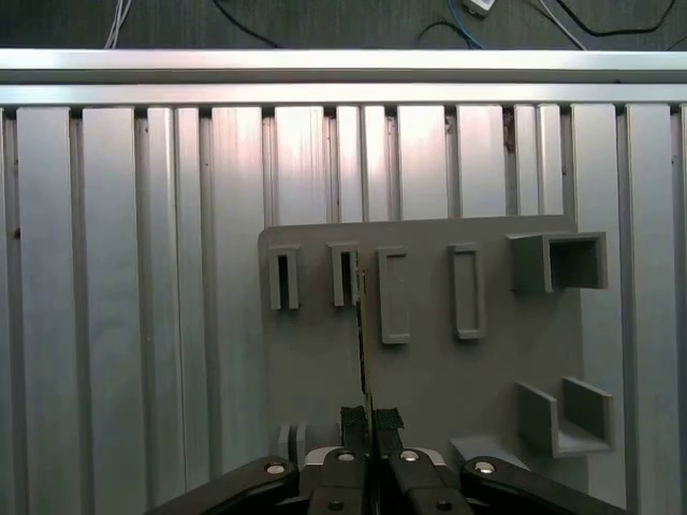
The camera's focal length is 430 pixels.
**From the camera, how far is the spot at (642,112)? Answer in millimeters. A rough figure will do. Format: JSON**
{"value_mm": 288}

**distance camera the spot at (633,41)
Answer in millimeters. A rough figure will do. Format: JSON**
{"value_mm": 1178}

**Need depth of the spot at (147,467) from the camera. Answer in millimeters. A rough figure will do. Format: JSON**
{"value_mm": 264}

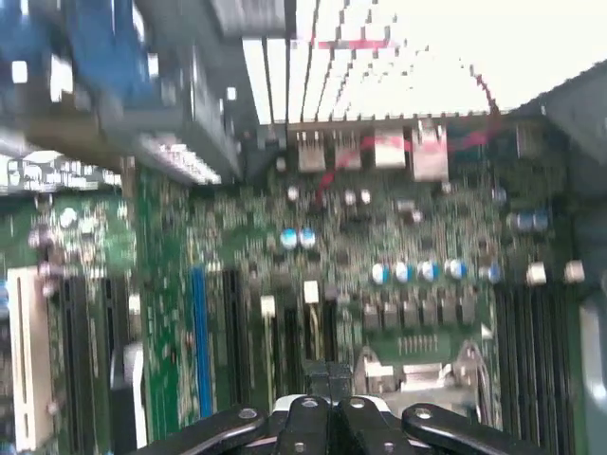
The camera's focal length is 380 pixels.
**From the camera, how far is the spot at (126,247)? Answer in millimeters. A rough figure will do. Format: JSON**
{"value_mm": 195}

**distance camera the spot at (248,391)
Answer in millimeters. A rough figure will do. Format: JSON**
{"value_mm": 195}

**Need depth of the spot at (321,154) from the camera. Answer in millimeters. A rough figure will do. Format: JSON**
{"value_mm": 185}

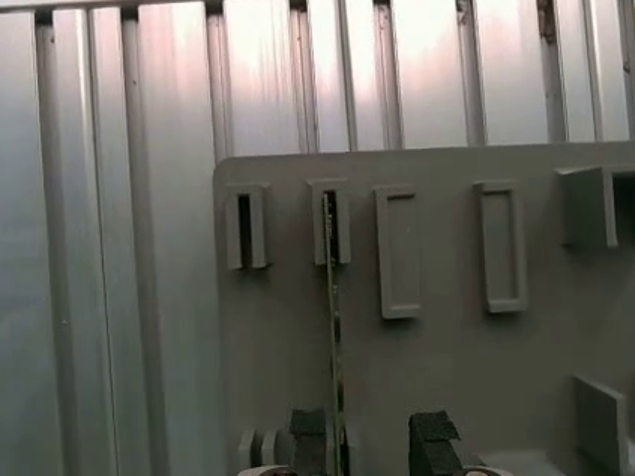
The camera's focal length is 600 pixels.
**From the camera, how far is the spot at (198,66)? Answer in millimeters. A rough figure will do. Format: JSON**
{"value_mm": 277}

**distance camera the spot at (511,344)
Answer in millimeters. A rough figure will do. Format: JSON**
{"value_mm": 273}

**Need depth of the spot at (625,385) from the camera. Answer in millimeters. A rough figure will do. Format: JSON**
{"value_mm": 274}

